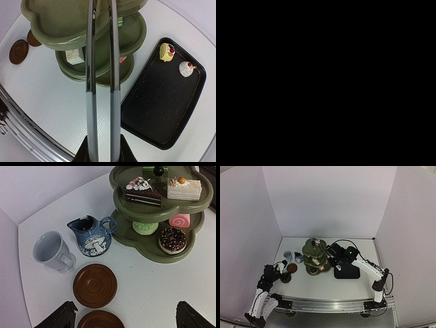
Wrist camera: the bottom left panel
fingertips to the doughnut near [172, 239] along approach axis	23.3 cm
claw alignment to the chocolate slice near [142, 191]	2.7 cm right, 5.5 cm up
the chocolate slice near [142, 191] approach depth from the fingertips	19.3 cm
